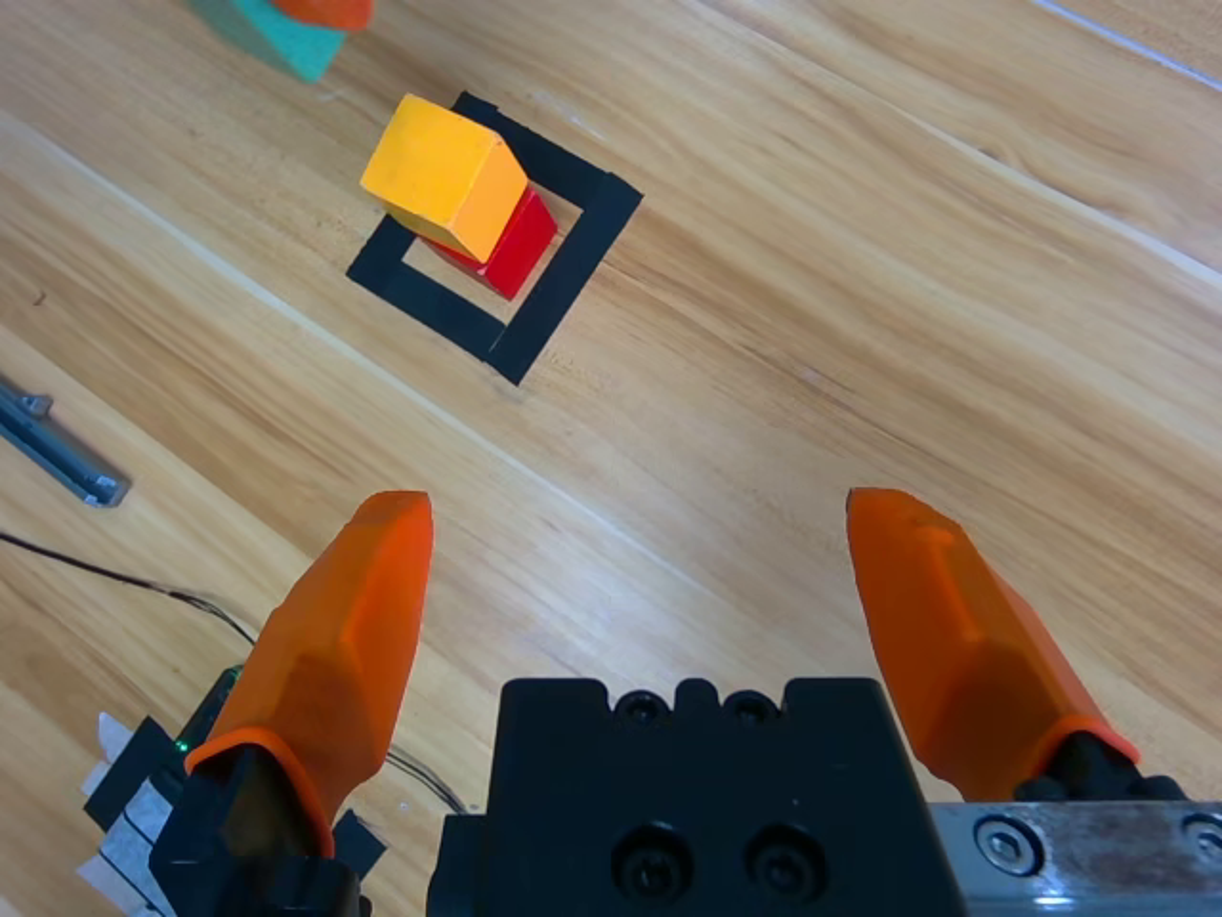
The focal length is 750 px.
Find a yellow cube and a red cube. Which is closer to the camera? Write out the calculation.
Yellow cube: pixel (443, 172), depth: about 26.3 cm
Red cube: pixel (527, 234), depth: about 31.4 cm
Comparison: 26.3 < 31.4
Answer: yellow cube
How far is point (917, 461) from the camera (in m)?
0.309
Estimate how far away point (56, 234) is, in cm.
38.0
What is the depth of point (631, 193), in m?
0.335
